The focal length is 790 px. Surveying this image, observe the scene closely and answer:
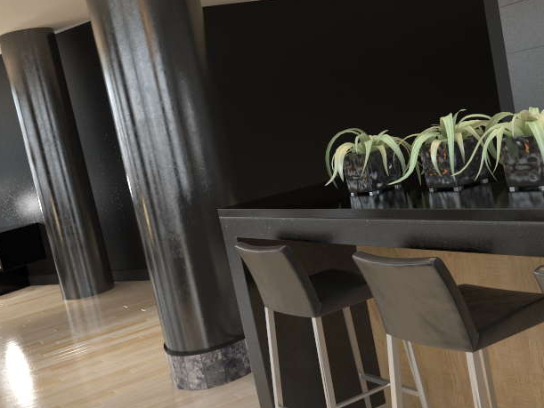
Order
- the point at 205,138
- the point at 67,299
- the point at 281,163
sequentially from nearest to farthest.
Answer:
the point at 205,138 → the point at 67,299 → the point at 281,163

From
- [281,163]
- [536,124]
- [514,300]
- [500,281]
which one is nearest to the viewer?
[536,124]

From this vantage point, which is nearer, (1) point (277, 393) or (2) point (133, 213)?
(1) point (277, 393)

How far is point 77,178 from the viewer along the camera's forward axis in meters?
8.05

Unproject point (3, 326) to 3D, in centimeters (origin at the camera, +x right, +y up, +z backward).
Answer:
(-254, -116, -743)

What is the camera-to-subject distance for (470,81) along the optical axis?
10480mm

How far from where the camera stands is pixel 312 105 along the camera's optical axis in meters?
9.27

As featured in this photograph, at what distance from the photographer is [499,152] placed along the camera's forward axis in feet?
6.92

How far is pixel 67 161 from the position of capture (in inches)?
315

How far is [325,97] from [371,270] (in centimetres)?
725

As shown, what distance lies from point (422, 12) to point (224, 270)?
6.68 m

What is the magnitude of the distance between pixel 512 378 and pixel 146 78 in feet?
8.00

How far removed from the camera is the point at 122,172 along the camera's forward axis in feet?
27.1

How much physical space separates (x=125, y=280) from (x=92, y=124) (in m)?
1.71

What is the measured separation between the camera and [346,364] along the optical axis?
353cm

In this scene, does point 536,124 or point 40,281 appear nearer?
point 536,124

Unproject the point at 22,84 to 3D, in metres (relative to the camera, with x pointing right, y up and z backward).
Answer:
(-2.46, 1.18, -7.88)

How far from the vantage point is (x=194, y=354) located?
4.35 metres

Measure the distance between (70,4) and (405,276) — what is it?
18.8 feet

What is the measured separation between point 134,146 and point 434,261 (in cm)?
257

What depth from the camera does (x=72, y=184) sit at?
8.01 meters

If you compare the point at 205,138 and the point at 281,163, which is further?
the point at 281,163

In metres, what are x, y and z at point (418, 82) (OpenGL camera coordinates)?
(1.87, 1.55, -10.05)
